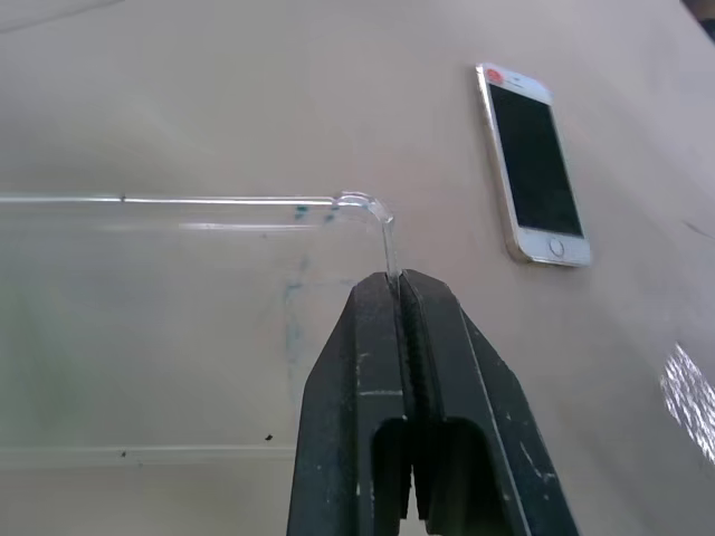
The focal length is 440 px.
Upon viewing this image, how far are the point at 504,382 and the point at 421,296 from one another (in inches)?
0.80

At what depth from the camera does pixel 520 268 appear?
0.212 m

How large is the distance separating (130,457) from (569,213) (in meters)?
0.228

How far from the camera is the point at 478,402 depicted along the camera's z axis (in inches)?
2.36

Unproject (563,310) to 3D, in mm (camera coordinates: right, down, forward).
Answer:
(101, 21, 215)

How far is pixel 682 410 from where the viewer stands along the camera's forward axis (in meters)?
0.230

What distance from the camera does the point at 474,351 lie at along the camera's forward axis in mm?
68

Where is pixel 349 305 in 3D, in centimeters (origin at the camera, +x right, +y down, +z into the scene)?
(-0.1, 0.6, 7.8)

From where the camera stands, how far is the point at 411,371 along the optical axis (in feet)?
0.218

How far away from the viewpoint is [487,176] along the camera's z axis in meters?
0.224

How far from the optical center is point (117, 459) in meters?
0.113

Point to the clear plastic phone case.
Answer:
[167, 325]

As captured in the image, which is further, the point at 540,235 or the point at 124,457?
the point at 540,235

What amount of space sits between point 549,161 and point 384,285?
0.202 m

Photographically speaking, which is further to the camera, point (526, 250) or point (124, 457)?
point (526, 250)

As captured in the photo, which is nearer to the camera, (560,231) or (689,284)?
(560,231)

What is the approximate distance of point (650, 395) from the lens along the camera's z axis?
0.223 metres
